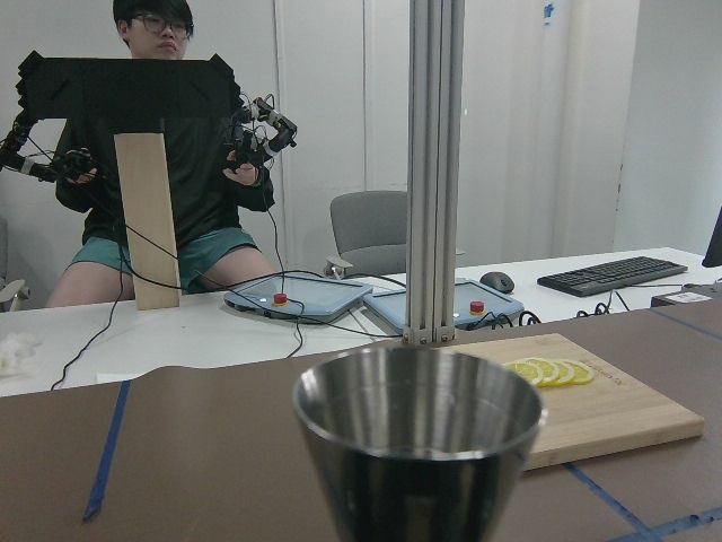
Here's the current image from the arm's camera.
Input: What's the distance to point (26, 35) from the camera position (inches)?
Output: 82.1 in
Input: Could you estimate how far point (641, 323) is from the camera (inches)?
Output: 31.8 in
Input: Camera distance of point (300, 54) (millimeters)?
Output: 2429 mm
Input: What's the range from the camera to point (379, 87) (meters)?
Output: 2.589 m
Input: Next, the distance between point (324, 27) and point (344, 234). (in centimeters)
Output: 98.4 cm
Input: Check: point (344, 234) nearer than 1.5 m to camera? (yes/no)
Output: no
